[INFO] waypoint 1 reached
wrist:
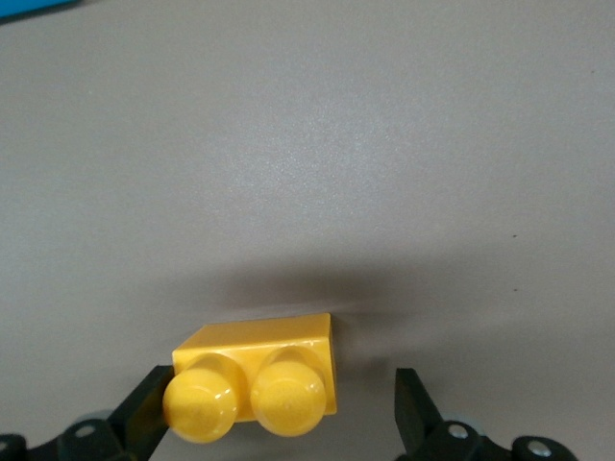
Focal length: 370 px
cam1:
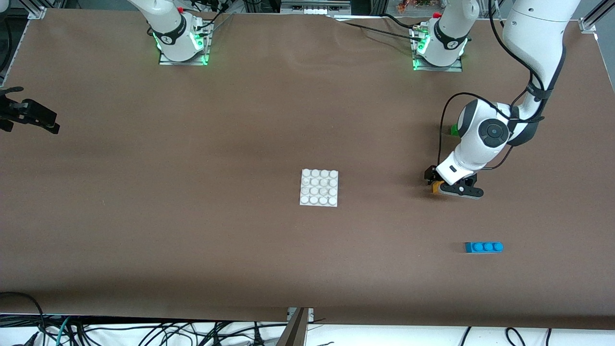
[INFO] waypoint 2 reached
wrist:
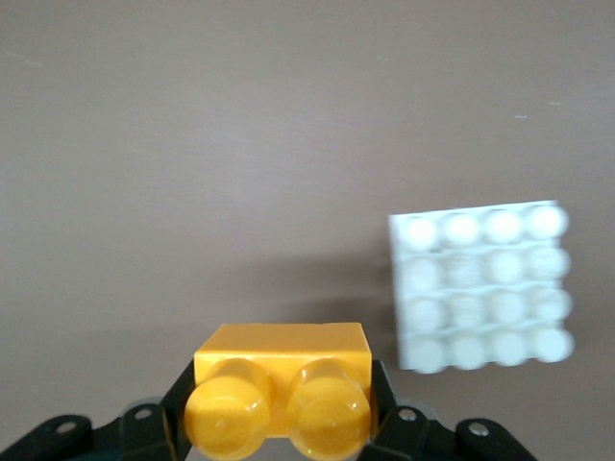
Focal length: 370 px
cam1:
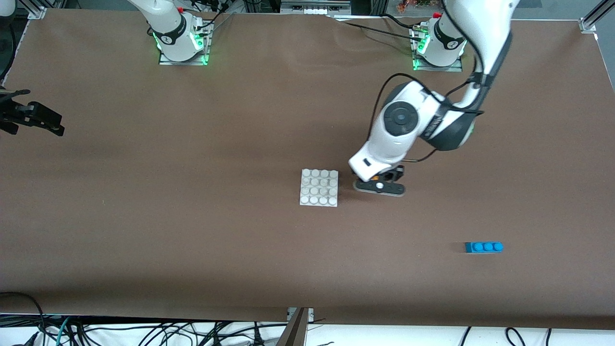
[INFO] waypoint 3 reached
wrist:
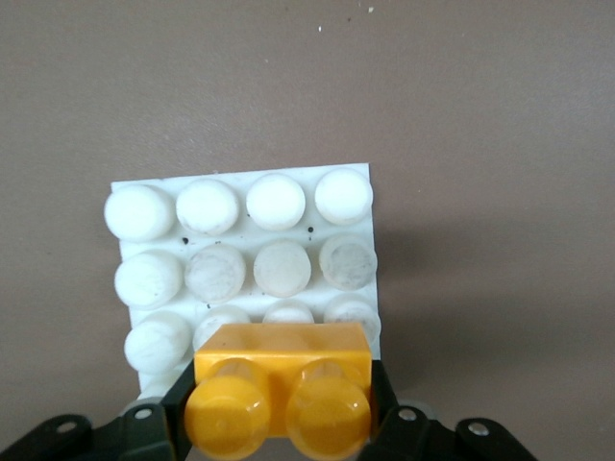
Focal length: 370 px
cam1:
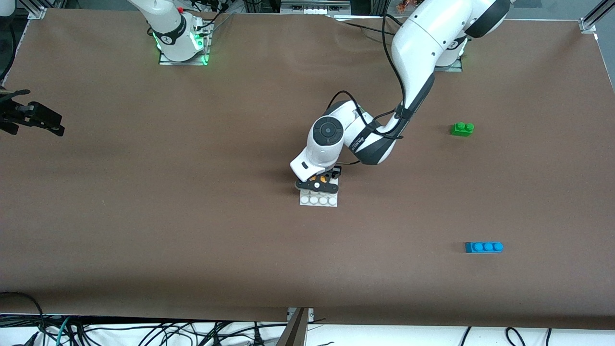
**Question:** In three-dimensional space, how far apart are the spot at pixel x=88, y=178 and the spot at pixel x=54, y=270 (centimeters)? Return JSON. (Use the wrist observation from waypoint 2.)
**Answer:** {"answer_cm": 8.2}

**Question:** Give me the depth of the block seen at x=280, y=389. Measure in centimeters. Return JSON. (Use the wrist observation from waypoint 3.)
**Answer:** {"answer_cm": 13.1}

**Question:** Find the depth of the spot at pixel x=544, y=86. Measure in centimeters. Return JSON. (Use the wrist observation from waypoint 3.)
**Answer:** {"answer_cm": 19.5}

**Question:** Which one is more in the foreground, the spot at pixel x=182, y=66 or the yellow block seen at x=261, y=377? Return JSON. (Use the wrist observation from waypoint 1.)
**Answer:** {"answer": "yellow block seen at x=261, y=377"}

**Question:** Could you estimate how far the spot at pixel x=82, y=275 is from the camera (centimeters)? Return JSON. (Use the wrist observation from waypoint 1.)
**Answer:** {"answer_cm": 18.4}

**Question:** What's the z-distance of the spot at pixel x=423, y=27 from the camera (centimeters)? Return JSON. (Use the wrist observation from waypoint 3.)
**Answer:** {"answer_cm": 18.8}

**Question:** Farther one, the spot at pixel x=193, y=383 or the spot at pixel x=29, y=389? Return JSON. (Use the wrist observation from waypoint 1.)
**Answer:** {"answer": "spot at pixel x=29, y=389"}

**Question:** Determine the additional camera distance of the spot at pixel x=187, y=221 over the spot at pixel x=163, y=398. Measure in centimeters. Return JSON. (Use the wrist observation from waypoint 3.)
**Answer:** {"answer_cm": 5.3}

